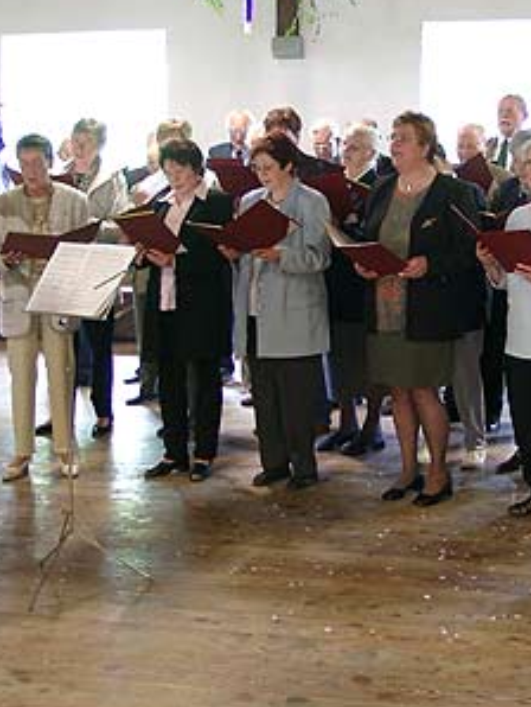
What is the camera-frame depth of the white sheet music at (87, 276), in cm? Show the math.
Edge pixels: (25, 309), (134, 248)
Physical span parallel to the image plane ≈ 41.9 cm
Span in pixels = √((134 − 25)² + (309 − 248)²) = 125 px
Focal length ≈ 1350 px
Distance = focal length × physical span ÷ span in pixels = 1350 × 41.9 ÷ 125 = 452.5 cm
